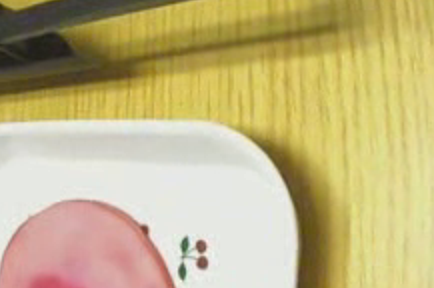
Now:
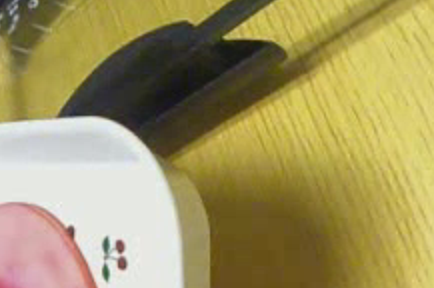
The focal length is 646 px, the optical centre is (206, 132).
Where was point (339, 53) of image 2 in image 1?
[163, 73]
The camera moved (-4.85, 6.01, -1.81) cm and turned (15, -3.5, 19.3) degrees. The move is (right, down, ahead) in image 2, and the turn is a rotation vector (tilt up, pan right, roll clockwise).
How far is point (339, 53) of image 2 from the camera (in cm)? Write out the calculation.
Match in image 1: (163, 73)
Lens distortion: too large to triangulate
Depth by eye ≈ 21.1 cm
